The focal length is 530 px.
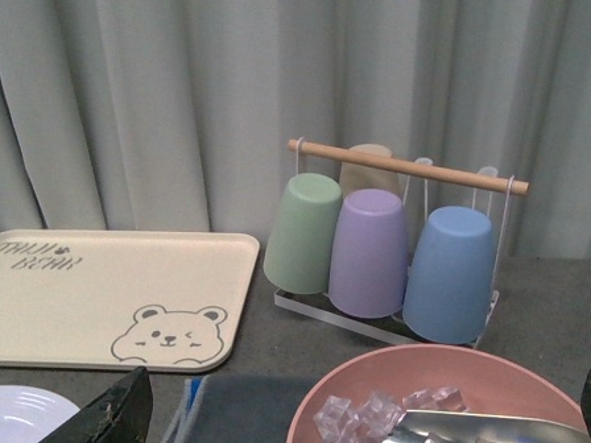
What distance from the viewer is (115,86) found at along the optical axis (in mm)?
630

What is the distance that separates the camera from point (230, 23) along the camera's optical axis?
60.7cm

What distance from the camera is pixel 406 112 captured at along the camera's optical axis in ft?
2.073

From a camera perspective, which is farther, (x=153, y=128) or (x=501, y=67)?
(x=153, y=128)

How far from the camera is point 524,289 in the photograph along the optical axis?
632mm

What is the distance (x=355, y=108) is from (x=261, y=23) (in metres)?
0.154

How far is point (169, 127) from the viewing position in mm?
662

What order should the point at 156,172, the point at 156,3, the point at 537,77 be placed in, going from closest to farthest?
the point at 156,3
the point at 537,77
the point at 156,172

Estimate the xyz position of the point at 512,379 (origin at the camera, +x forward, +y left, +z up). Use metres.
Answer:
(0.362, -0.155, -0.113)

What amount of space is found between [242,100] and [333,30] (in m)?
0.133

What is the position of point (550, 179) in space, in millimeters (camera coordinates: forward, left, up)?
(690, -339, 55)

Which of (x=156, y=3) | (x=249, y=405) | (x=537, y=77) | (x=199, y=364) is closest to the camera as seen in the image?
(x=249, y=405)

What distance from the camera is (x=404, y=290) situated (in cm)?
49.5

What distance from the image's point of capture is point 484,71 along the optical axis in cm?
62.9

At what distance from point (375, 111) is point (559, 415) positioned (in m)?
0.422

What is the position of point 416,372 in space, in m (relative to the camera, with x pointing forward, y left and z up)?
(0.390, -0.092, -0.115)

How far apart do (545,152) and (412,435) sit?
0.492m

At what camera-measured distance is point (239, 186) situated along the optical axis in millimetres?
708

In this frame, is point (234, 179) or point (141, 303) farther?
point (234, 179)

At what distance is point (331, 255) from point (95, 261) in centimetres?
35.7

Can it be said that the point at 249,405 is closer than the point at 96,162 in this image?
Yes

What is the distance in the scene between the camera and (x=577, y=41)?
0.617 m

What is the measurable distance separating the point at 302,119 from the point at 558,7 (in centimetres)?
31.7
